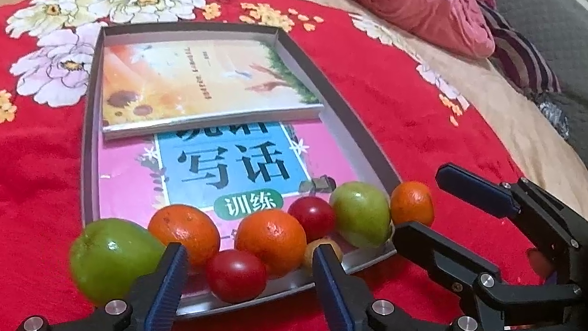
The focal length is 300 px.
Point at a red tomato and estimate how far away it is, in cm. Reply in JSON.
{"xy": [236, 275], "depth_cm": 13.5}
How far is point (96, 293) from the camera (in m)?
0.099
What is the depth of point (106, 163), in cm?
19.9
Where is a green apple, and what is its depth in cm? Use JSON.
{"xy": [114, 251], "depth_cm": 10.3}
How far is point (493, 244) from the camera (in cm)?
23.3
